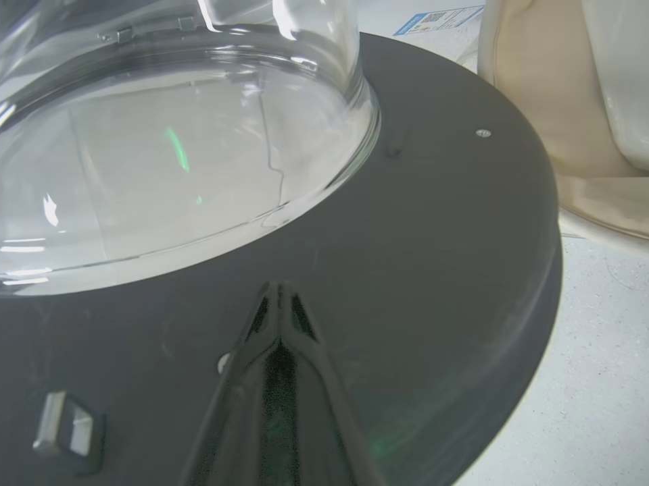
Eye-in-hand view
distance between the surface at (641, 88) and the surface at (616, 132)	3.6 centimeters
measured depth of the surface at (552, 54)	30.5 centimeters
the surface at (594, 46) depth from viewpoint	29.5 centimeters
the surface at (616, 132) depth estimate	30.2 centimeters
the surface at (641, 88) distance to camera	28.2 centimeters
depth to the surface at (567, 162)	31.5 centimeters
